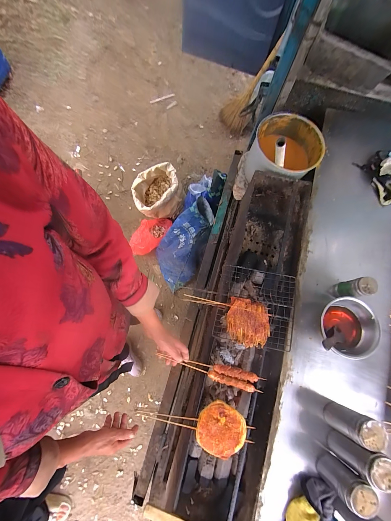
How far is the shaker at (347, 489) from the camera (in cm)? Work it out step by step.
Edges: (321, 453), (376, 516)
Actual size ~ 19.9 cm
Apparent size = sqrt((376 - 321)**2 + (516 - 453)**2) = 84 px
Focal length ~ 210 px
Distance from the camera = focal length * actual size / apparent size = 210 * 19.9 / 84 = 49.8 cm
